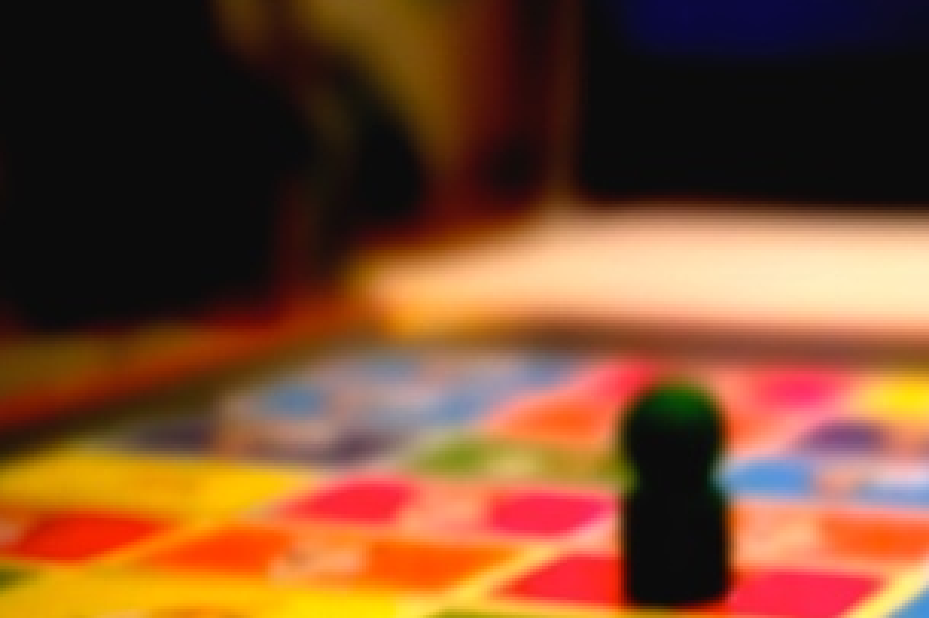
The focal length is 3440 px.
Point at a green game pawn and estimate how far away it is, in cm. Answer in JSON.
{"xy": [674, 497], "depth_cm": 38.2}
